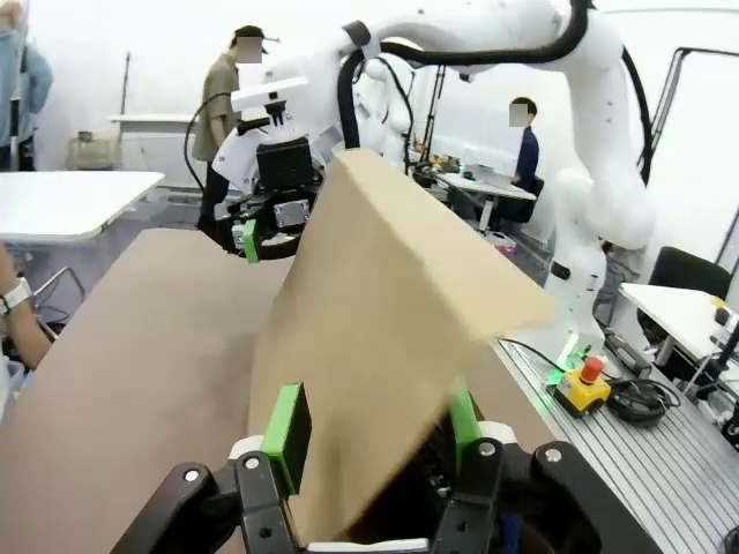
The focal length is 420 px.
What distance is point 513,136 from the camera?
2.174 metres

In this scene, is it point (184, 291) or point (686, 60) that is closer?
point (184, 291)

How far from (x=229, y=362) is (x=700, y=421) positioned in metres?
0.936

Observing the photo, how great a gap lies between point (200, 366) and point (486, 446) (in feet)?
1.324

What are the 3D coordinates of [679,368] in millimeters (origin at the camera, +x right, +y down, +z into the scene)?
(997, 277, 1073)

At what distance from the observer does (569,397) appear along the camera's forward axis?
2.234ft

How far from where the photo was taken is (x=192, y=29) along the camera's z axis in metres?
2.995

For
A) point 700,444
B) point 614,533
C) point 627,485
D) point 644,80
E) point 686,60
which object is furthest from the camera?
point 644,80

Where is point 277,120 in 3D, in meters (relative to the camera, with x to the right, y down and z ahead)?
(-0.094, -0.164, 0.395)

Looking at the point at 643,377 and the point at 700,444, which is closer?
the point at 700,444

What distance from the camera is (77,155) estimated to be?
3.251 metres

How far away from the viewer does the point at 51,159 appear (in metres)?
3.214

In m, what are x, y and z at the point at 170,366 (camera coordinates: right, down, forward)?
(-0.223, 0.093, 0.425)

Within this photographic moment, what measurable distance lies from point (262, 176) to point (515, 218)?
8.400ft

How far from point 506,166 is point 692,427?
1.868 meters

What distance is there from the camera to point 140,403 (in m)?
0.364

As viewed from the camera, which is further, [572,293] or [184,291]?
[572,293]

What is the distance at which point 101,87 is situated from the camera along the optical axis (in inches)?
119.41

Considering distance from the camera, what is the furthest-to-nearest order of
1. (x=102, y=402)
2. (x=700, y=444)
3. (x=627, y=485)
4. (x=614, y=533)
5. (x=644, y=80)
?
(x=644, y=80) > (x=700, y=444) > (x=627, y=485) > (x=102, y=402) > (x=614, y=533)

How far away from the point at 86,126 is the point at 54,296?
2228mm

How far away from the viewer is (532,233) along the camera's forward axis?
3.364 m

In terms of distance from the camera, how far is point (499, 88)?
12.511ft

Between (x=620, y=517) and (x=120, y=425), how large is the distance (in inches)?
15.69
